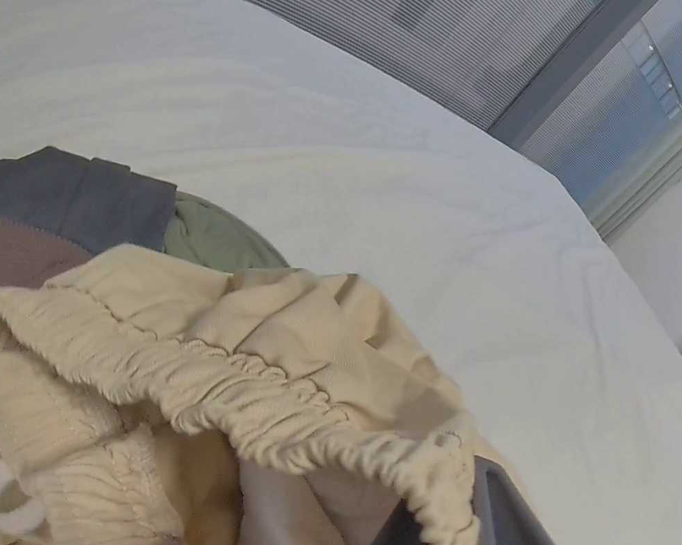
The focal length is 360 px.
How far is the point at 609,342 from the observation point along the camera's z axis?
56.4 centimetres

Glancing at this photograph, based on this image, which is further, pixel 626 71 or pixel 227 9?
pixel 626 71

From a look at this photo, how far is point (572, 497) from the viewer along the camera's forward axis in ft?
0.94

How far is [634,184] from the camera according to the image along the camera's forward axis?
139.3 centimetres

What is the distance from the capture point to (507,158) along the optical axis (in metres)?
1.10

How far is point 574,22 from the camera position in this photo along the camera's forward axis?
1028 mm

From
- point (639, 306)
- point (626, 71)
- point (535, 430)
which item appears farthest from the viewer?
point (626, 71)

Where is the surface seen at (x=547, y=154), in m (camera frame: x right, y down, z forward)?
(0.926, -0.564, 1.421)

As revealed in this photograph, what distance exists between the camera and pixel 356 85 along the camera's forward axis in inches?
30.30

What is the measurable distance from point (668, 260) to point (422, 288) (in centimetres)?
210.3

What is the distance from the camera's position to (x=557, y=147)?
1.39 m

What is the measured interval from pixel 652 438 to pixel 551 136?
1357mm

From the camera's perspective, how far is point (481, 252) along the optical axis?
528 mm

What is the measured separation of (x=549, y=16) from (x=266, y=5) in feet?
3.30

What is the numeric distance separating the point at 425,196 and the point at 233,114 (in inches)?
11.99

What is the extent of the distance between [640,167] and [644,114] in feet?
0.90

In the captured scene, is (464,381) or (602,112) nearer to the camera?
(464,381)

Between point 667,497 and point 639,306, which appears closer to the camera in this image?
point 667,497

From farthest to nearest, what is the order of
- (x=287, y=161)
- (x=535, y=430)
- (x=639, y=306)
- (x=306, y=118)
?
(x=639, y=306), (x=306, y=118), (x=287, y=161), (x=535, y=430)

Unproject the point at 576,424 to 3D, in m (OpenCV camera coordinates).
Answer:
(0.286, 0.198, 0.364)

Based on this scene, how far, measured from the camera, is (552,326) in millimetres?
492

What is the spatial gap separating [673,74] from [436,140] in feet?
4.84

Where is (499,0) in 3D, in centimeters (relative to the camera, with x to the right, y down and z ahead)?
(48.2, -96.6, 98.0)
